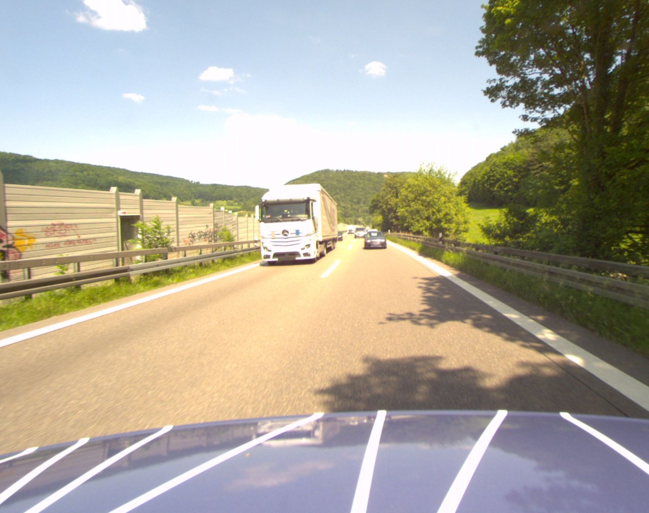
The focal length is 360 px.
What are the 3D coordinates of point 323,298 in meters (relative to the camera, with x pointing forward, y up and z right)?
(8.92, -1.02, 0.09)

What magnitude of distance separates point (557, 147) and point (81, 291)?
21.8 metres

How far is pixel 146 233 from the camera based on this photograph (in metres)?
14.1

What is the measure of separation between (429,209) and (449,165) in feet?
29.2

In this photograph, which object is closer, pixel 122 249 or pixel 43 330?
pixel 43 330

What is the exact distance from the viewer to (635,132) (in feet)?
35.2

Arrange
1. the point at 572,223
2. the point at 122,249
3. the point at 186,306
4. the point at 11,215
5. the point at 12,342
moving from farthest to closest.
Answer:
the point at 122,249, the point at 572,223, the point at 11,215, the point at 186,306, the point at 12,342

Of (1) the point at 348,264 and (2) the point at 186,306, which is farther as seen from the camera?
(1) the point at 348,264

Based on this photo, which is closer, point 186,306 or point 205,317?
point 205,317

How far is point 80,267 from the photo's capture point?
10112 millimetres

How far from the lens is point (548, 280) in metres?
6.25

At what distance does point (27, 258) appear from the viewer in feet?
36.0

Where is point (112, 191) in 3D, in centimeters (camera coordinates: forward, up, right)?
(1397, 237, -727)

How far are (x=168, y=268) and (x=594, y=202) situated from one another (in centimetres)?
1602

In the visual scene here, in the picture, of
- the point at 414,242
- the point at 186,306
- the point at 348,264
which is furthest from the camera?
the point at 414,242

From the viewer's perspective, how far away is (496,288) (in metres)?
8.35

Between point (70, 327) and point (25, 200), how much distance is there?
5035mm

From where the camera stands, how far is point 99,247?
1343 centimetres

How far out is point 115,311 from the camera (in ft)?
30.3

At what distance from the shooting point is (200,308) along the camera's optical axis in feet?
29.3

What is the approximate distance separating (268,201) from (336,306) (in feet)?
34.4

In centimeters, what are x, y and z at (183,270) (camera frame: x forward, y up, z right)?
(1539, -48, -536)

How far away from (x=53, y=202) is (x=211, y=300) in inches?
229
